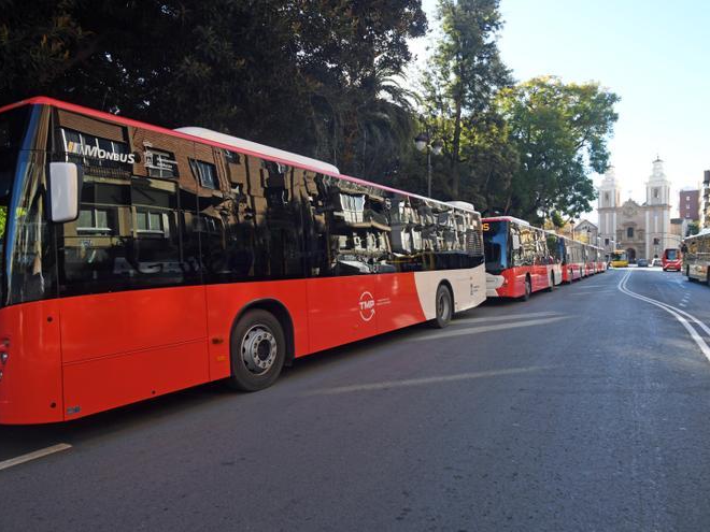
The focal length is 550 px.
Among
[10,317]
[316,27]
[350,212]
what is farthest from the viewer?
[316,27]

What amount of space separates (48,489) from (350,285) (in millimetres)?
5066

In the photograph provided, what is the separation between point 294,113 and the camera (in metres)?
11.1

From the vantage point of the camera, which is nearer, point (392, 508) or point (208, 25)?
point (392, 508)

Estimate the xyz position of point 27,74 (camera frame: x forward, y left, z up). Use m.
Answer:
(6.86, 4.15, 2.43)

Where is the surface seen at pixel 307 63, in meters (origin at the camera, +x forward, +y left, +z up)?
(11.84, 1.04, 4.40)

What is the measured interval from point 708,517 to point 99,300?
455 cm

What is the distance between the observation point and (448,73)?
2706cm

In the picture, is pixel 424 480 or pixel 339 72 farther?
pixel 339 72

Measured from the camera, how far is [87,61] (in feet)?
30.6

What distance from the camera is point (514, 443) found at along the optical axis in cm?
429

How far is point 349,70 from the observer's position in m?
12.7

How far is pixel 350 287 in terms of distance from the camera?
8.13 meters

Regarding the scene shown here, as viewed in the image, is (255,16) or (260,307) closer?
(260,307)

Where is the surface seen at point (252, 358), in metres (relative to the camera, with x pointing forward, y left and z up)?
(6.22, 1.17, -1.06)

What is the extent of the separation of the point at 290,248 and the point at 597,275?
45.2 meters

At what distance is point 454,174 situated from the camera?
27.2 metres

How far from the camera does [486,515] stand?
3128 mm

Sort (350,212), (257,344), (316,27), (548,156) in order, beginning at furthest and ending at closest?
(548,156), (316,27), (350,212), (257,344)

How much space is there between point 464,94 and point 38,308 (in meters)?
25.7

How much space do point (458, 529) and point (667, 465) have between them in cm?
183

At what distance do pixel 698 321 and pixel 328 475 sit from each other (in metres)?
10.9

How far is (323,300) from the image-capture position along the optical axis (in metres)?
7.48
